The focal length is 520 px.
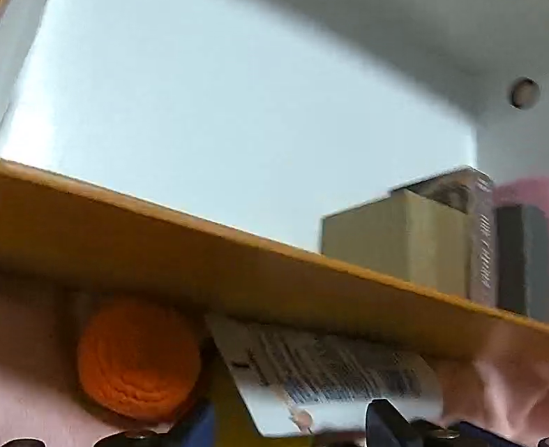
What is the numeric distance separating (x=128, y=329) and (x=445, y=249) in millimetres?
141

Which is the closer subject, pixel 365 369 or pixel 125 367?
pixel 125 367

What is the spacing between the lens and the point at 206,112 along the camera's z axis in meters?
0.231

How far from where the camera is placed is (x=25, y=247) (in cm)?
12.0

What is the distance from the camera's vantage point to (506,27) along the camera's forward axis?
0.296 metres

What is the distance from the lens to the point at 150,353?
6.26 inches

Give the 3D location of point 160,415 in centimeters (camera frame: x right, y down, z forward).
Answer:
(-3.8, 6.2, 16.0)

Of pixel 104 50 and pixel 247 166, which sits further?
pixel 247 166

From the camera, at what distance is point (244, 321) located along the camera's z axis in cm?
18.5

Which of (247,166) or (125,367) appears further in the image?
(247,166)

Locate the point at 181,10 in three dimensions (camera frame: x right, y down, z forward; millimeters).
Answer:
(-45, -105, 236)

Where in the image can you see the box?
(222, 262)

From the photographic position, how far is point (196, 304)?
16.9 cm

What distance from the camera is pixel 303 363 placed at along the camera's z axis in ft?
0.611

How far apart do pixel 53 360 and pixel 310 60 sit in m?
0.203

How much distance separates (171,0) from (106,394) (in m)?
0.182

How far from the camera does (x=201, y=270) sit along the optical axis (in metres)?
0.123

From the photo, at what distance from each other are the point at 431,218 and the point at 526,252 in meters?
0.060

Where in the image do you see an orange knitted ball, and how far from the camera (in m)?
[139,357], 0.157 m
